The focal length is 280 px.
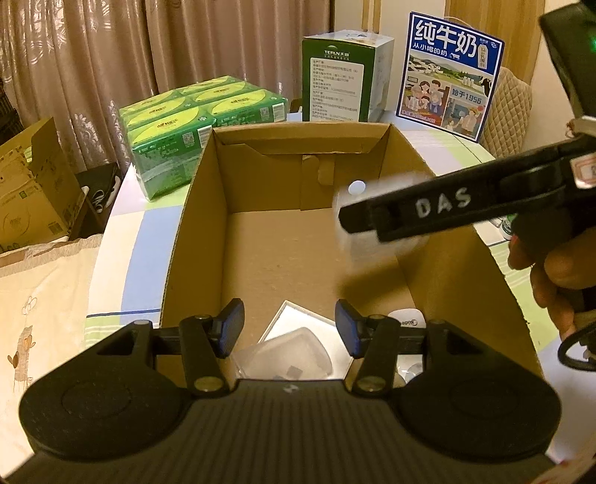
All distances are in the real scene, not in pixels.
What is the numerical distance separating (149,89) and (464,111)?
4.367 ft

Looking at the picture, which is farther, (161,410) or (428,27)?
(428,27)

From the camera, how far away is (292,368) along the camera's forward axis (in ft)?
0.76

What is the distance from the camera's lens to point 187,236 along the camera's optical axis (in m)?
0.19

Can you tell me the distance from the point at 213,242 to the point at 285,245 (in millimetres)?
96

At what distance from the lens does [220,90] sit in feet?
1.54

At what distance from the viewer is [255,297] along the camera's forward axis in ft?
0.94

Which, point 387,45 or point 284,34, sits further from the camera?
point 284,34

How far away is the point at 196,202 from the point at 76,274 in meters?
0.68

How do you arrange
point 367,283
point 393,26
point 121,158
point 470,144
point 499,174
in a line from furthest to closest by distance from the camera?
point 121,158 > point 393,26 > point 470,144 > point 367,283 > point 499,174

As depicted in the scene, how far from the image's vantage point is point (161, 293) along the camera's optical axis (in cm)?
29.0

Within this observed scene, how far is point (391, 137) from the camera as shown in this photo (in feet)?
0.97

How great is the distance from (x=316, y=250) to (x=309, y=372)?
14.7 cm

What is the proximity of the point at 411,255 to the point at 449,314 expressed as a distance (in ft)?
0.29

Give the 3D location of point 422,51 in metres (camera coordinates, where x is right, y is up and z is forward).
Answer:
(0.297, 0.418, 0.473)

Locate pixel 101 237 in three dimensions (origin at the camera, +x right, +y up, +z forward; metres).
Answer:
(-0.580, -0.002, 0.708)

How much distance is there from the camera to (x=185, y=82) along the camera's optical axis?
3.720ft

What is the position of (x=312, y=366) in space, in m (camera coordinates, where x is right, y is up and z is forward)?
(0.020, -0.118, 0.232)

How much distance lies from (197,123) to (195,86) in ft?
0.69

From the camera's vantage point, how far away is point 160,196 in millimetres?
402

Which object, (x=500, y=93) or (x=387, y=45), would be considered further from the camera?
(x=500, y=93)

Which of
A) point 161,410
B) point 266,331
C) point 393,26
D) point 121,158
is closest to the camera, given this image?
point 161,410

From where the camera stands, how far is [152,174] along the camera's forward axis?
365 mm
